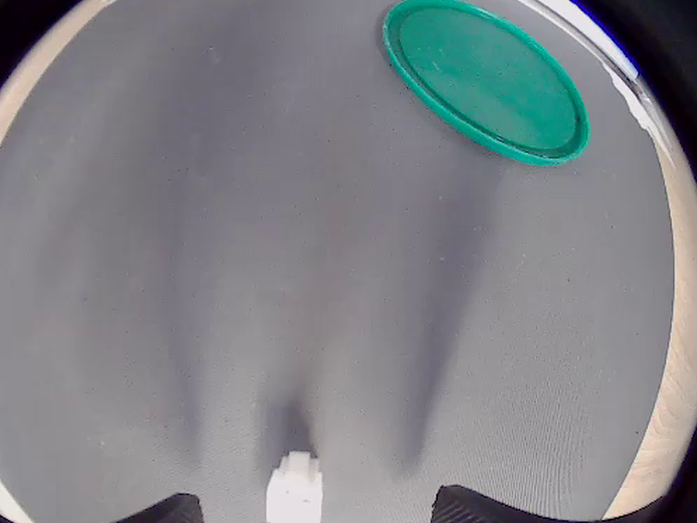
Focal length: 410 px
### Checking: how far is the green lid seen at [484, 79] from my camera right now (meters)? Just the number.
0.111

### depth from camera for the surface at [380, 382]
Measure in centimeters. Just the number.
9.6

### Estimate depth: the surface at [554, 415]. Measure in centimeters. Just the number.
9.8

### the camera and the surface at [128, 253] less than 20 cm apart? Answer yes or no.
yes

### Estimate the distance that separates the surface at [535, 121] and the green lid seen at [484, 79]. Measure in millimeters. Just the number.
23

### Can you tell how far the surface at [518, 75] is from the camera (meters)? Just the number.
0.114

